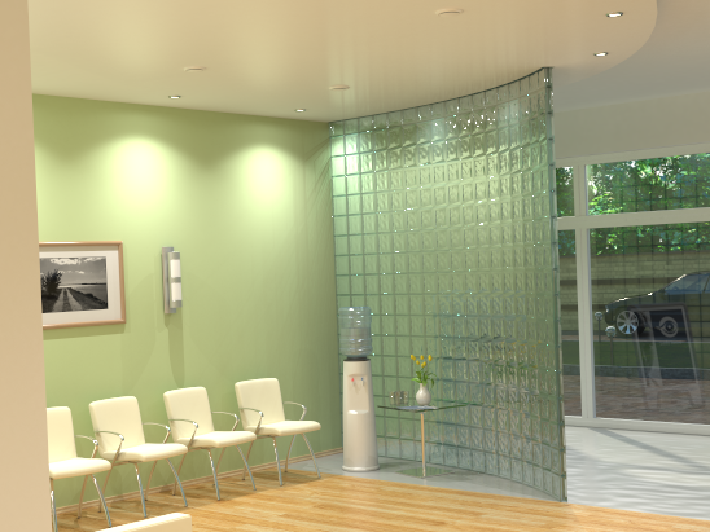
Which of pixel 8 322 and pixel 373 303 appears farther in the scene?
pixel 373 303

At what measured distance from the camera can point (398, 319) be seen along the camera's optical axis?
11.1 m

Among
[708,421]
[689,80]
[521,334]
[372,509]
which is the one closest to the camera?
[372,509]

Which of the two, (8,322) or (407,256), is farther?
(407,256)

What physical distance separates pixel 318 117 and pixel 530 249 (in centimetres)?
289

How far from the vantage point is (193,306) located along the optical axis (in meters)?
10.2

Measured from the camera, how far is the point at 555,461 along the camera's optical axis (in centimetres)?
897

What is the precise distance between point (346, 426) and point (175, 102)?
3305 mm

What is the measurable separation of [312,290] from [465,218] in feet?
6.29

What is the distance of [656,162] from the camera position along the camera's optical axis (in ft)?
40.0

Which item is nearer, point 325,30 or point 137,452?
point 325,30

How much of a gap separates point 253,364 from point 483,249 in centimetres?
244

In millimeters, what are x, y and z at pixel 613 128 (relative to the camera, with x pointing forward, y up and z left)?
(12370, 1464, -2758)

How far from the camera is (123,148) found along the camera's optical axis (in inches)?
382

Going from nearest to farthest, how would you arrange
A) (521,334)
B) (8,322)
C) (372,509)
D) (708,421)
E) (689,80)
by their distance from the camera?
(8,322), (372,509), (521,334), (689,80), (708,421)

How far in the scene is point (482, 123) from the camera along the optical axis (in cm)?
1002

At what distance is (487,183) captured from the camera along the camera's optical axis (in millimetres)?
9971

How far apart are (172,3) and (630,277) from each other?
749cm

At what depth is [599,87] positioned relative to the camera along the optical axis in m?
11.1

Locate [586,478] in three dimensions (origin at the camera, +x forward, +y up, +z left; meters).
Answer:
(9.79, -1.81, -1.97)

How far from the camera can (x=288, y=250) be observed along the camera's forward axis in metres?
11.2

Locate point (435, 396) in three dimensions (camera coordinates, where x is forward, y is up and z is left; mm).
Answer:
(10701, -1221, -754)

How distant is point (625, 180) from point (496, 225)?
10.3 feet
